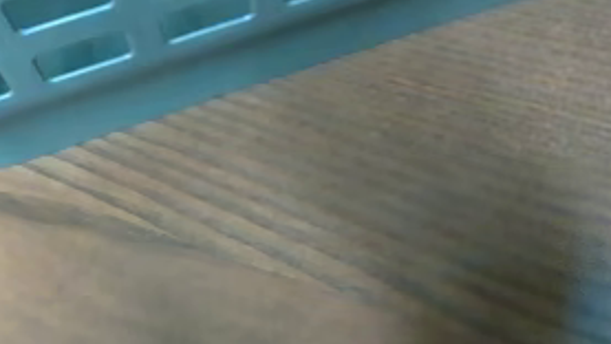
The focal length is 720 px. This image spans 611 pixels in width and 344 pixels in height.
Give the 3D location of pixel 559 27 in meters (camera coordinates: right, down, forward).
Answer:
(0.084, -0.048, 0.256)

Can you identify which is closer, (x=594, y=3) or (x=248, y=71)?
(x=248, y=71)

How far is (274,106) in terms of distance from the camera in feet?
0.799

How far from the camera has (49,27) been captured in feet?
0.571

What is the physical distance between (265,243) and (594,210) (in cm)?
9.5

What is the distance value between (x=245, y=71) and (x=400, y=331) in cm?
9.5

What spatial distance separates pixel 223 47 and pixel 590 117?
115 mm

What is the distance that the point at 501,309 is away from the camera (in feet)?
0.670

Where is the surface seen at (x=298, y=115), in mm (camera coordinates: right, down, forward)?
(-3, -19, 241)

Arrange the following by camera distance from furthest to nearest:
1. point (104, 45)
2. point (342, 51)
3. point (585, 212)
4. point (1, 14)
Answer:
point (342, 51), point (585, 212), point (104, 45), point (1, 14)

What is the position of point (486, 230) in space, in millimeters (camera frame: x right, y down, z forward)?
(52, 17, 217)

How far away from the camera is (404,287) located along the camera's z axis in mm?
208

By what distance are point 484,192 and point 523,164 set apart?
0.016m

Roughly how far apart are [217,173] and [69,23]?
0.242 feet

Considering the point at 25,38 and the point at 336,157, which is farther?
the point at 336,157

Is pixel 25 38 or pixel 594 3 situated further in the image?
pixel 594 3

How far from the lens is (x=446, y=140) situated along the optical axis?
234mm

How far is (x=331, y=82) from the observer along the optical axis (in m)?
0.247

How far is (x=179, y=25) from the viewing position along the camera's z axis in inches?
7.65

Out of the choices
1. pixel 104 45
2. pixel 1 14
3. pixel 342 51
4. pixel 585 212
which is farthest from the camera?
pixel 342 51

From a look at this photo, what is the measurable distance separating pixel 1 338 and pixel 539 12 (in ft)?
0.678

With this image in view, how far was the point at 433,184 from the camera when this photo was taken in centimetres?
22.6

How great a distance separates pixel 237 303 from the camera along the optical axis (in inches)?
8.15
